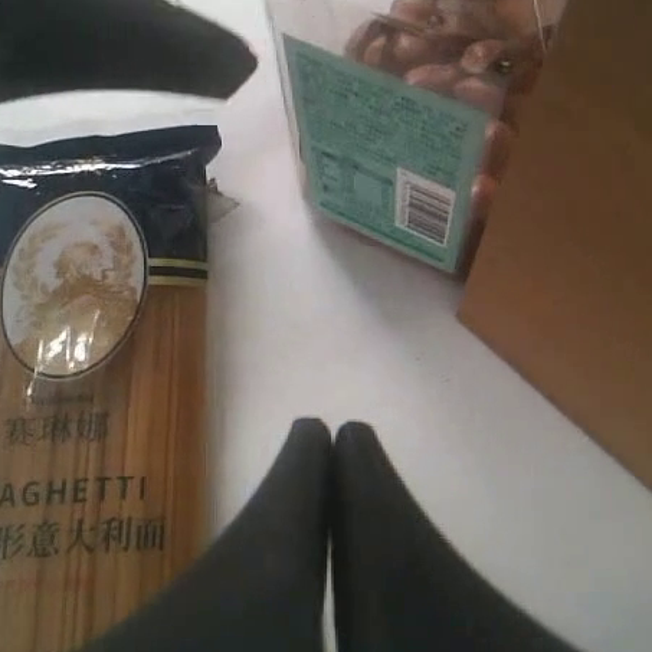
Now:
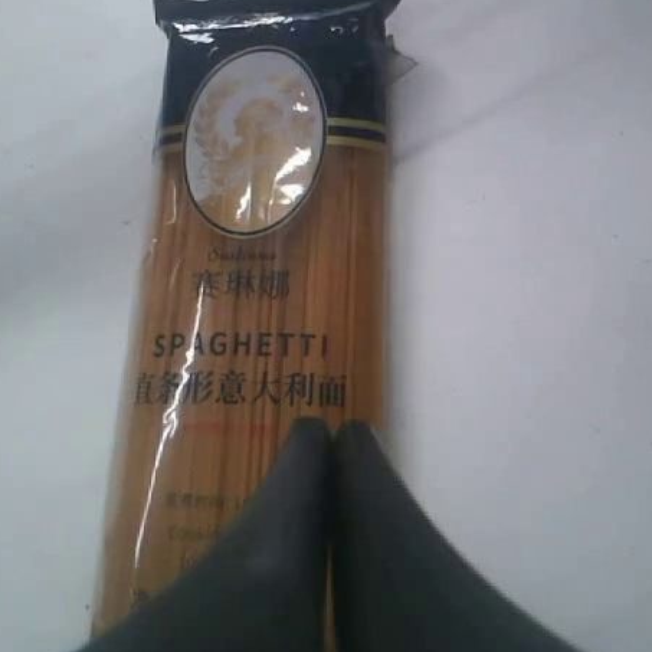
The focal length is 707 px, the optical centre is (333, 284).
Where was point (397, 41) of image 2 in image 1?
[220, 183]
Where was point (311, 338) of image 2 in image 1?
[129, 480]
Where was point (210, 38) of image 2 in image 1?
[33, 183]
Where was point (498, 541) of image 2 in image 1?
out of view
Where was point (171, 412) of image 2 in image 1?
out of view
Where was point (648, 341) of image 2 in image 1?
[450, 458]
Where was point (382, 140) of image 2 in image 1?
[204, 277]
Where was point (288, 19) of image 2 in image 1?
[111, 166]
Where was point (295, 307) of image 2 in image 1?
[114, 449]
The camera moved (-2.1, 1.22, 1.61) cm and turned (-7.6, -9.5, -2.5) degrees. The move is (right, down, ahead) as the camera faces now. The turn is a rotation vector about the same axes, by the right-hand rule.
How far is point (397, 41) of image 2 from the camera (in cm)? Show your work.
In image 1: (220, 183)
Lens distortion: small
Without the rotation = (220, 183) rotated by (7.6, 9.5, 2.5) degrees = (343, 84)
Disparity in x = 343 − 397 = -54 px
Pixels from centre = 343 − 333 = 10 px
Depth = (focal length × move right − pixels from centre × move ahead) / disparity = (707 × (-2.1) − 10 × 1.61) / (-54) = (-1484.7 − 16.1) / (-54) = -1500.8 / (-54) = 27.8 cm
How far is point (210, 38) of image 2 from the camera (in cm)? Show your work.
In image 1: (33, 183)
Lens distortion: small
Without the rotation = (33, 183) rotated by (7.6, 9.5, 2.5) degrees = (164, 83)
Disparity in x = 164 − 210 = -46 px
Pixels from centre = 164 − 333 = -169 px
Depth = (focal length × move right − pixels from centre × move ahead) / disparity = (707 × (-2.1) − (-169) × 1.61) / (-46) = (-1484.7 − (-272.09)) / (-46) = -1212.61 / (-46) = 26.4 cm
